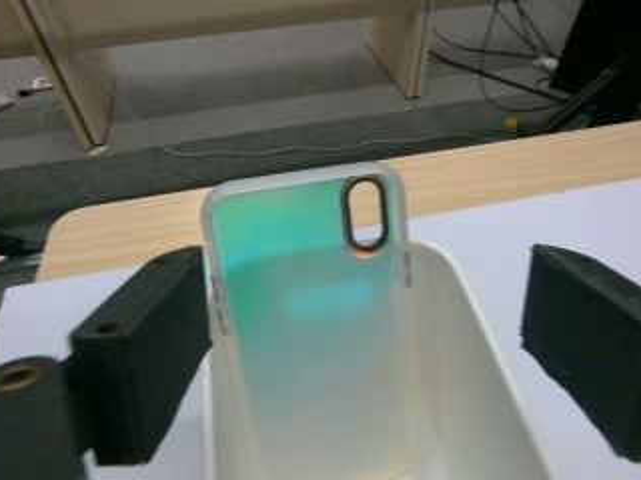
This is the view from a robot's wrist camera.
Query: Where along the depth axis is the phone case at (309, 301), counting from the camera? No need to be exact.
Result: approx. 17 centimetres
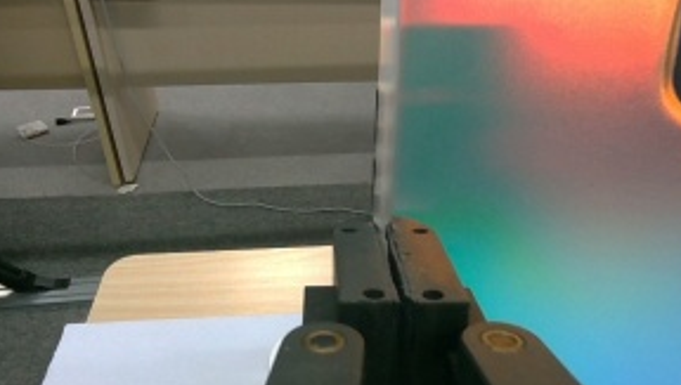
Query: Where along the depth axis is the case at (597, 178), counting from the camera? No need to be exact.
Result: approx. 15 centimetres
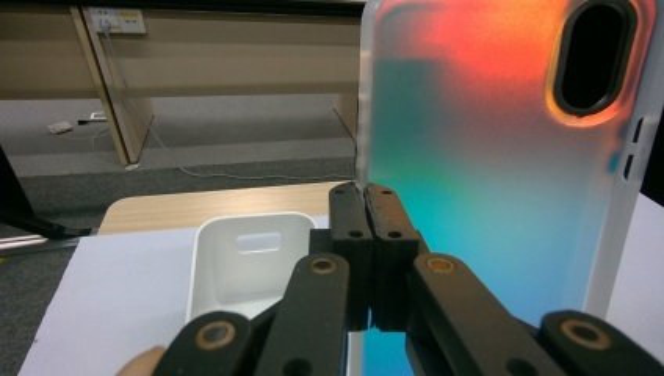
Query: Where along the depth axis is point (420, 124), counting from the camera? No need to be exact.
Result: approx. 13 centimetres
